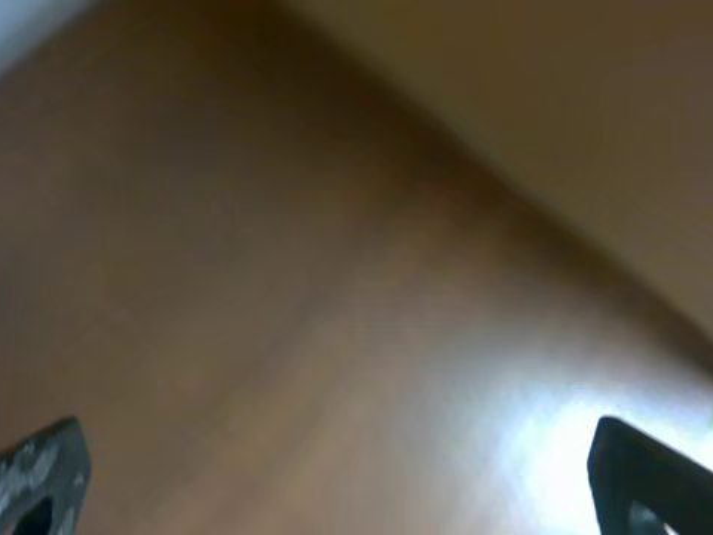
1. What's the as-the-crow-flies distance from point (193, 312) to point (484, 381) (mm)? Format: JSON
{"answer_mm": 294}
2. From where this photo was taken, how far away is point (626, 195) (mm)? Format: JSON
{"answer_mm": 431}
3. What's the camera's distance to point (184, 83) (mm)? Format: JSON
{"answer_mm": 530}
